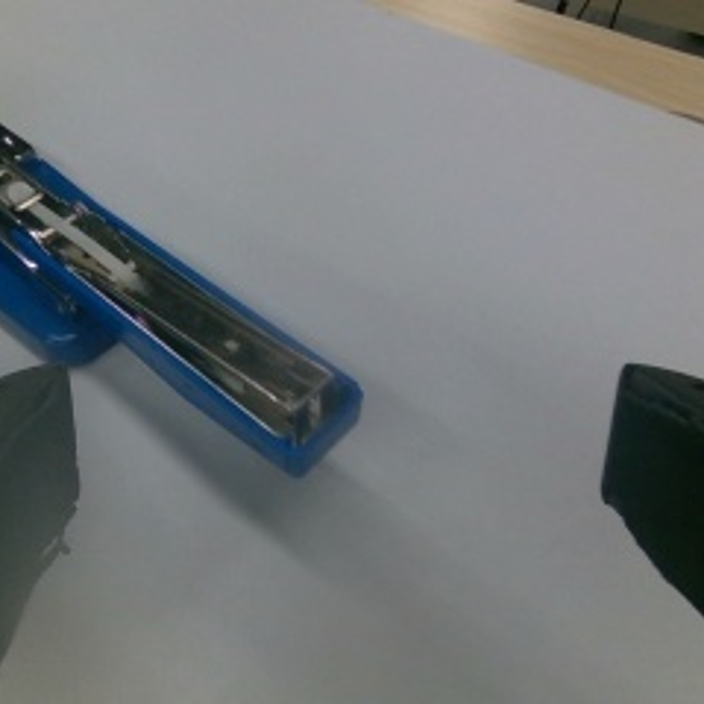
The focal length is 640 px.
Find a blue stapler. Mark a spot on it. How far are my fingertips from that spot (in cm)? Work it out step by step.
Where the fingertips would meet: at (331, 388), depth ≈ 11.2 cm
Blue stapler: at (80, 286), depth ≈ 17.4 cm
Forward = object depth - fingertip depth = 17.4 - 11.2 = 6.2 cm
Right of the fingertips ≈ -6.3 cm
Down from the fingertips ≈ -2.4 cm
Straight-line distance = √(forward² + right² + down²) = √(6.2² + (-6.3)² + (-2.4)²) = 9.2 cm
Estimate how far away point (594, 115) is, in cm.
26.9
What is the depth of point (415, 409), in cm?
18.1
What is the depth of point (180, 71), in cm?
30.0
